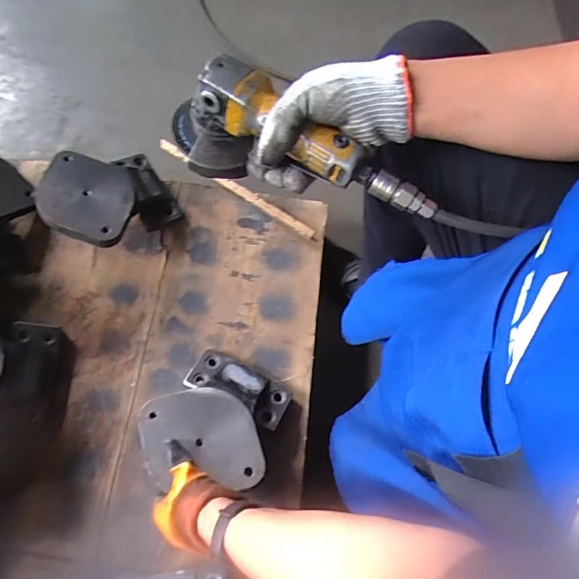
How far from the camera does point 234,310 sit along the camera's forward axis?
0.674 meters

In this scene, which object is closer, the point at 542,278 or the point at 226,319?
the point at 542,278

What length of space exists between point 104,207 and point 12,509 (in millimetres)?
429

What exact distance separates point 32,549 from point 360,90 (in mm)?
668

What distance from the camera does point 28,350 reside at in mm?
596

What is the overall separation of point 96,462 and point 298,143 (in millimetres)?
523

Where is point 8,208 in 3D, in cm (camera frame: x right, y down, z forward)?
(-44.6, -12.8, 64.7)

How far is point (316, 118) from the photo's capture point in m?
0.358

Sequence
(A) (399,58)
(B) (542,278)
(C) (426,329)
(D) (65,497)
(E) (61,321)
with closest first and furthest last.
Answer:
1. (B) (542,278)
2. (A) (399,58)
3. (C) (426,329)
4. (D) (65,497)
5. (E) (61,321)

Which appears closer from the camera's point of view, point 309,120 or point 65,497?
point 309,120

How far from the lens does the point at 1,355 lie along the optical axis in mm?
560

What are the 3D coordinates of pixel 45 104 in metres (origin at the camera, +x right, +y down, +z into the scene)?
(-0.592, -0.448, 0.987)

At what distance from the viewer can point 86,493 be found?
22.78 inches

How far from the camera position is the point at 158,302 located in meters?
0.675

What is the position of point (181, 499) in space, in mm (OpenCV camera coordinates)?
(-112, 217, 432)

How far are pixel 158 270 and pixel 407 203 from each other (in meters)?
0.451

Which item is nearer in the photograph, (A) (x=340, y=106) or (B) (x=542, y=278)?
(B) (x=542, y=278)

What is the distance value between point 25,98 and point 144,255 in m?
0.660

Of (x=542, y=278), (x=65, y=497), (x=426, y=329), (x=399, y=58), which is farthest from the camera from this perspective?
(x=65, y=497)

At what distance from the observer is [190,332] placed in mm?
660

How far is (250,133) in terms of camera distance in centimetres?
39.3

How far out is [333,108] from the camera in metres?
0.350

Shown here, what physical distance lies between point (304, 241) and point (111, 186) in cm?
32.4
